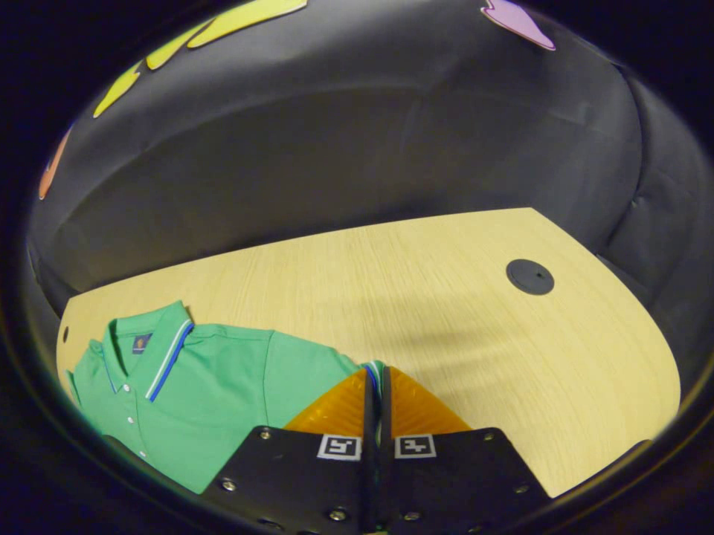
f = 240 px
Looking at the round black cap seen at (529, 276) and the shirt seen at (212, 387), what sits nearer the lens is the shirt.
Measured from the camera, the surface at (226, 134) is 18 centimetres away.
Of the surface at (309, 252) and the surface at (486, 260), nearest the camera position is the surface at (486, 260).
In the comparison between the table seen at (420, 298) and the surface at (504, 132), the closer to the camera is the table seen at (420, 298).
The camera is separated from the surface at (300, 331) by 17 centimetres.
